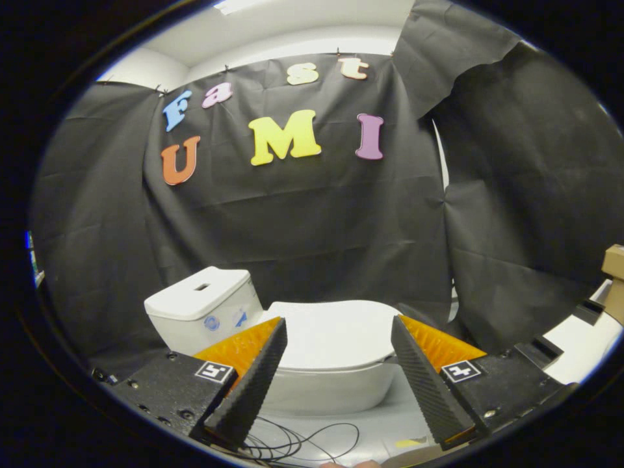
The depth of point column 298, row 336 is 21 in.
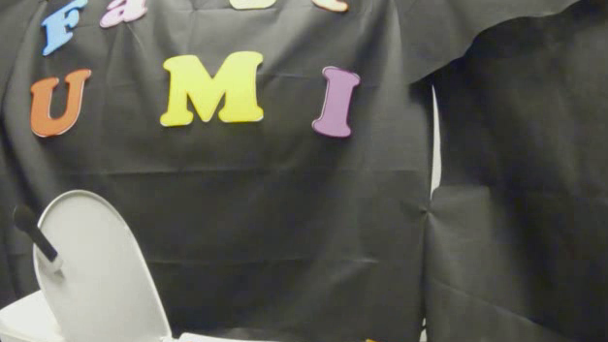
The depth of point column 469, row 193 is 33 in.
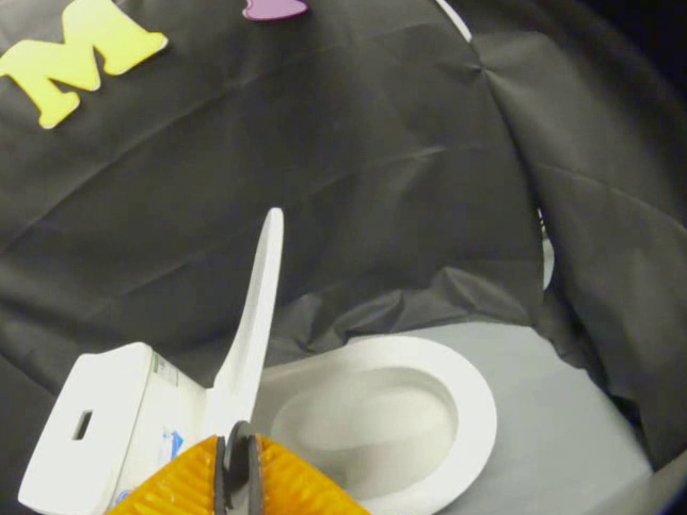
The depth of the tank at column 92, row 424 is 14 in.
